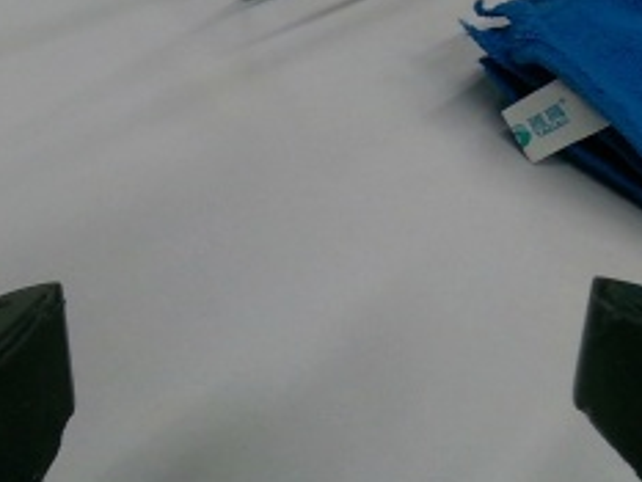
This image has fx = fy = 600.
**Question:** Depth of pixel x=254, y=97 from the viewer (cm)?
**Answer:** Approx. 20.9 cm

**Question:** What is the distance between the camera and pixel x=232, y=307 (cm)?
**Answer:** Approx. 15.4 cm

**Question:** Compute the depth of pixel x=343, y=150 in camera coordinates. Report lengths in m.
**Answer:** Approx. 0.199 m

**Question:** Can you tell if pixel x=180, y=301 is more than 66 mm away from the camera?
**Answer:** Yes

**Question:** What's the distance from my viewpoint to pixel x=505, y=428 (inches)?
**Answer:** Approx. 5.7 in

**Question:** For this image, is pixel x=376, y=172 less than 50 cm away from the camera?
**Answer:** Yes

